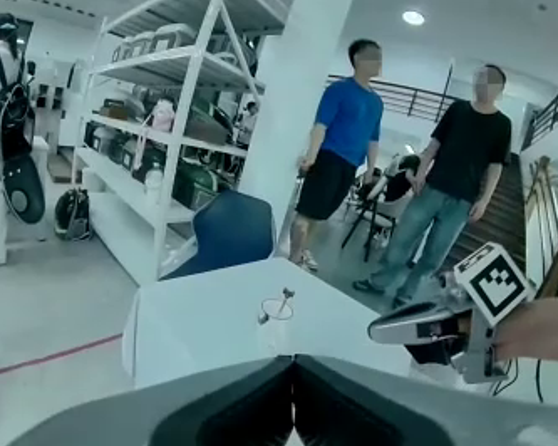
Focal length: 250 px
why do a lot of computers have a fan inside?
the fan moves air through the computer to keep its parts from overheating.
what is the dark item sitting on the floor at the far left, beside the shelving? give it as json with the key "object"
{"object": "backpack"}
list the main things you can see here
two people, shelves, table, chairs, cup, backpack, stairs, grippers
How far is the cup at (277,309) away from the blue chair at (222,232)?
About 2.6ft
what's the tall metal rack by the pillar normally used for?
storing things
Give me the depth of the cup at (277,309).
About 1.9ft
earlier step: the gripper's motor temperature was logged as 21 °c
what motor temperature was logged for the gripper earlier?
the gripper's motor temperature was logged as 21 °c.
